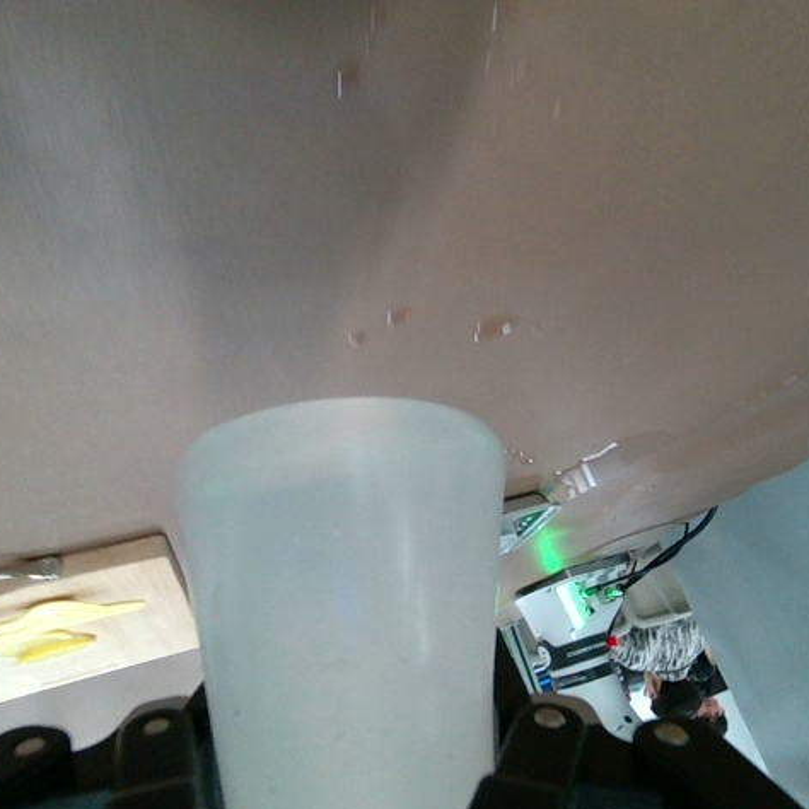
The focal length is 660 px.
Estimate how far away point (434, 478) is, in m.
0.12
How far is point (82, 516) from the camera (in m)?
0.37
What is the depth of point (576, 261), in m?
0.30
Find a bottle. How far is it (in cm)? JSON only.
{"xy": [338, 582], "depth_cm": 11.2}
